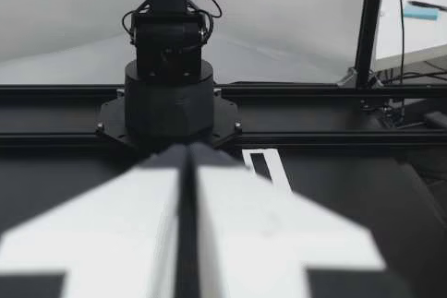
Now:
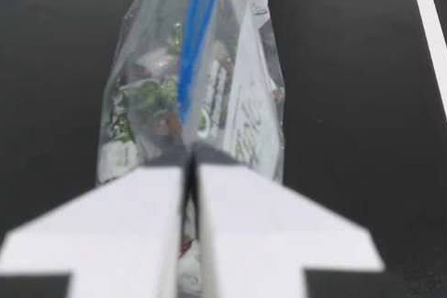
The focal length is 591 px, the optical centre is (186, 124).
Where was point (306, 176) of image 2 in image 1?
out of view
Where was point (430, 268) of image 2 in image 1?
out of view
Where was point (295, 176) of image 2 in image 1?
out of view
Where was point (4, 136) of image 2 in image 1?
out of view
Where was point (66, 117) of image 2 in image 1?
out of view
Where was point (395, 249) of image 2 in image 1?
out of view
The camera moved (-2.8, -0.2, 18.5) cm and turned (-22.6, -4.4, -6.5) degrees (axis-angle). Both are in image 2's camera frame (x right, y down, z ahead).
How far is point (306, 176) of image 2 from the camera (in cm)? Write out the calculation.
In image 1: out of view, so can't triangulate
Depth by eye ≈ 29.7 cm
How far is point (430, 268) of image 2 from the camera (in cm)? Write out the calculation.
In image 1: out of view, so can't triangulate
Depth by eye ≈ 26.8 cm
